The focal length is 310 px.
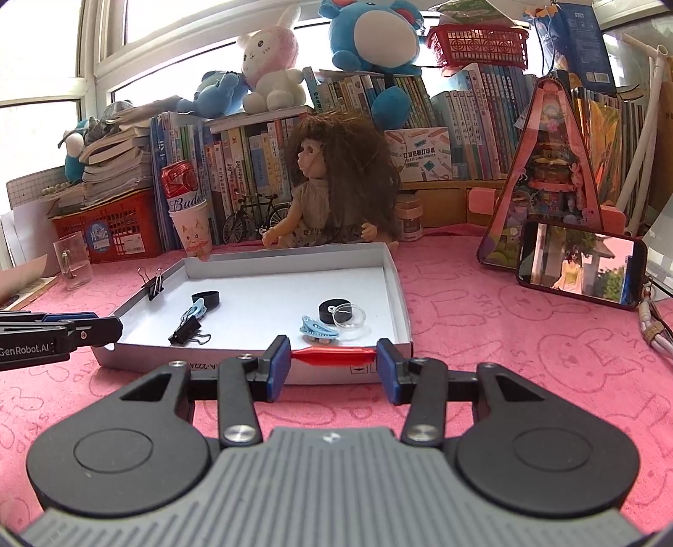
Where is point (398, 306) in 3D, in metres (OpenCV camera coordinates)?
(0.058, 0.034, 0.275)

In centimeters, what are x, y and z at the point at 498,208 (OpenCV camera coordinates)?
(20.2, -7.3, 34.0)

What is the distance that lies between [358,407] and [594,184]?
1.118 ft

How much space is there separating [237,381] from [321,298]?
265 millimetres

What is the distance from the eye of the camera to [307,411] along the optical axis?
7.77 inches

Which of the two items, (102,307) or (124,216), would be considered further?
(124,216)

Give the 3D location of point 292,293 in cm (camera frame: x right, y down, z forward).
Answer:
(-4.6, 2.9, 36.5)

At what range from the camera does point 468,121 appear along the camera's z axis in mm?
479

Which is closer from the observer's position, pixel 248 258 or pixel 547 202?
pixel 547 202

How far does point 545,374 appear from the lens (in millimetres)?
189

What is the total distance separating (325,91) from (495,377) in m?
0.594

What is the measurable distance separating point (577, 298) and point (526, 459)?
12.97 inches

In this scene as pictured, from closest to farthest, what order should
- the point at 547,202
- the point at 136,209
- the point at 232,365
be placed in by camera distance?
1. the point at 232,365
2. the point at 547,202
3. the point at 136,209

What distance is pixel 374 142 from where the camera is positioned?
41.6 centimetres

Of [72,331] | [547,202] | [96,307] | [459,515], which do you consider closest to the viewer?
[459,515]

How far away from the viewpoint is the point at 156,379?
0.250 ft

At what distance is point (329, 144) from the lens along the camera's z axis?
0.419 metres

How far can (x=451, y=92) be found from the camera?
467 millimetres

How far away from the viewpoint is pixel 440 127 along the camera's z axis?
528 mm

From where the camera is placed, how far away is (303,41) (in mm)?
582

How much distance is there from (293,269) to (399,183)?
0.649 feet

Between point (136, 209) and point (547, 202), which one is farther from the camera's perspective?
point (136, 209)

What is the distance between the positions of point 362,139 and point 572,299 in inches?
13.39
